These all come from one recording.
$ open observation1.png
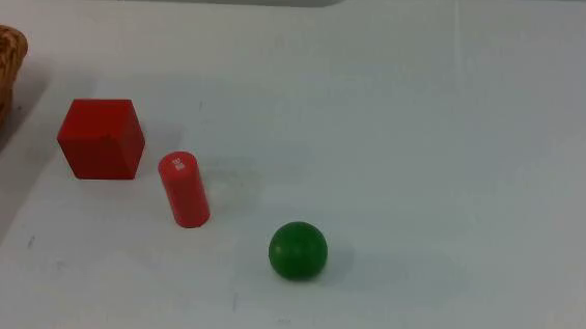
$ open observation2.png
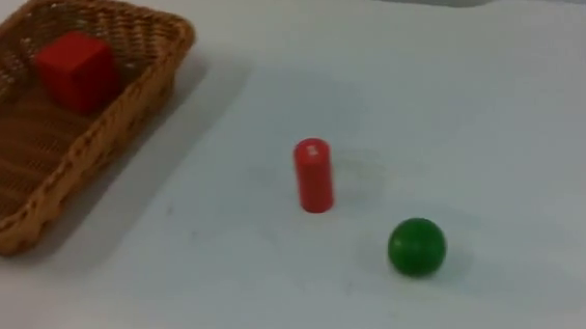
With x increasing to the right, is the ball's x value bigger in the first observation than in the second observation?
no
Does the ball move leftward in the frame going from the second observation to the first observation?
yes
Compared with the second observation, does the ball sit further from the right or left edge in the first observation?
right
